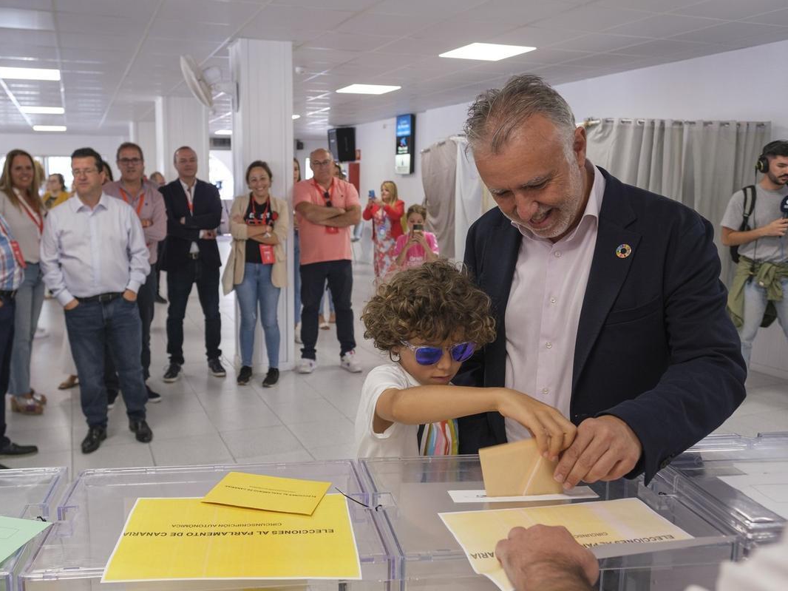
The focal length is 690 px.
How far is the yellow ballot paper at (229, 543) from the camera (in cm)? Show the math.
Opposite edges: (117, 541), (355, 538)
True span ≈ 33.8 cm
Span in pixels = √((355 − 117)² + (541 − 538)²) = 238 px
Distance from the camera = focal length × true span / span in pixels = 690 × 33.8 / 238 = 98.0 cm
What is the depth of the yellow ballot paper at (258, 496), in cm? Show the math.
Opposite edges: (212, 487), (322, 499)
True span ≈ 18.1 cm
Span in pixels = √((322 − 212)² + (499 − 487)²) = 111 px
Distance from the camera = focal length × true span / span in pixels = 690 × 18.1 / 111 = 112.5 cm
